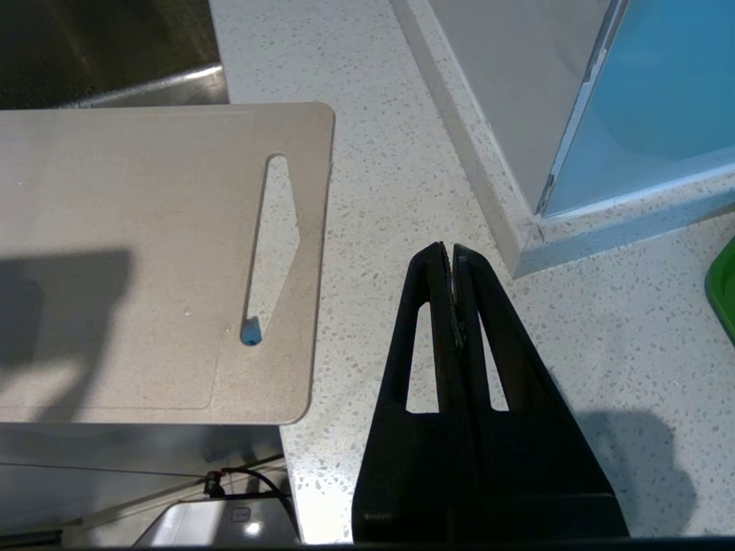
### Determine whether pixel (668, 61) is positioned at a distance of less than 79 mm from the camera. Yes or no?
no

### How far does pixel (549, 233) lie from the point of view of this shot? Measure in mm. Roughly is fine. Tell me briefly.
Pixel (549, 233) is at a depth of 301 mm.

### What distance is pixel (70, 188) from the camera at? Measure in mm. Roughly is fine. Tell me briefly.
The z-distance from the camera to pixel (70, 188) is 373 mm.

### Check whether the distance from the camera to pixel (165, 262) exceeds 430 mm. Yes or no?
no

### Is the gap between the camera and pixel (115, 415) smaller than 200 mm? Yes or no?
no

